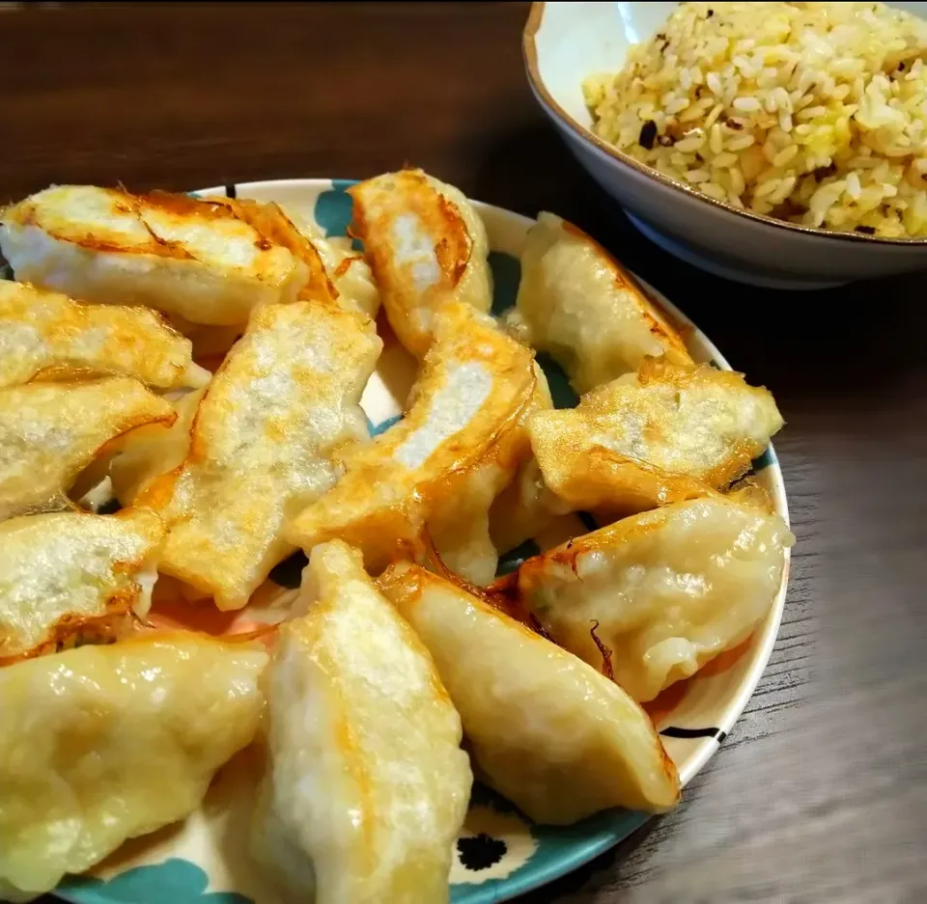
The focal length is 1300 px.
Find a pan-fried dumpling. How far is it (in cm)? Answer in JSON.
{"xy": [359, 749], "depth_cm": 25.9}
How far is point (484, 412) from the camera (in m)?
0.331
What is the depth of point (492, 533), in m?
0.340
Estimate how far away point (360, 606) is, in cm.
27.9
